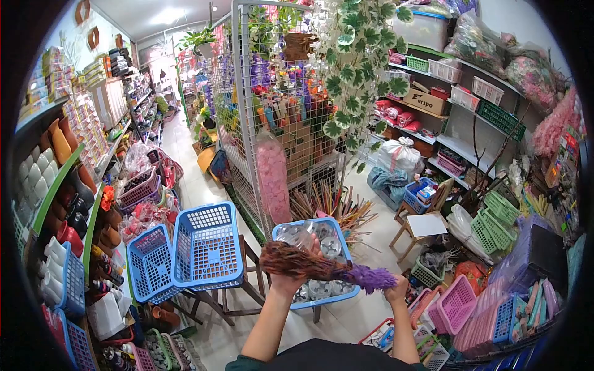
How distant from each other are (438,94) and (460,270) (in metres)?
1.807

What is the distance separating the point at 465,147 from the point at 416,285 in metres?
1.562

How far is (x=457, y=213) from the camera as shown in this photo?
1.169 meters

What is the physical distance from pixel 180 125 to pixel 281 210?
4931mm

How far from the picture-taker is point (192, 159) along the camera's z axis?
3.031 meters

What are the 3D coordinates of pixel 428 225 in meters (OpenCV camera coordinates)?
(1.020, 0.336, 1.247)

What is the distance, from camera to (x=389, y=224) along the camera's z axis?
183.6 cm

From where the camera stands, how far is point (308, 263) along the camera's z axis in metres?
0.331

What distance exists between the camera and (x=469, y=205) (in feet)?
5.095

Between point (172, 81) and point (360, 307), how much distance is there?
305.59 inches

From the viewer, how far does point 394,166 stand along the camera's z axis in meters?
2.035

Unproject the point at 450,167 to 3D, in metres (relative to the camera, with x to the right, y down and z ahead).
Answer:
(1.758, -0.190, 1.716)

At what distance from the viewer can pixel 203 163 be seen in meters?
2.277

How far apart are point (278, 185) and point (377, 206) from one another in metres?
1.457

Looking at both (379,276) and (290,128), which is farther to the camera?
(290,128)

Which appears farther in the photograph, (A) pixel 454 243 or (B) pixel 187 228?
(A) pixel 454 243

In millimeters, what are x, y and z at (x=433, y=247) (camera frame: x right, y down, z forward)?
(1134, 547, 1268)

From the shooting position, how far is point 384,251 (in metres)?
1.615

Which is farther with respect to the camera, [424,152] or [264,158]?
[424,152]

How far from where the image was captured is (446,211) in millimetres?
1601

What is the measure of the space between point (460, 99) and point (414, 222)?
1330mm

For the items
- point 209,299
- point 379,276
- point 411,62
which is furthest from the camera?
point 411,62

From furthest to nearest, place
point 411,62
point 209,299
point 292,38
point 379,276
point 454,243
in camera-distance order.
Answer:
point 411,62 > point 454,243 > point 209,299 > point 292,38 > point 379,276
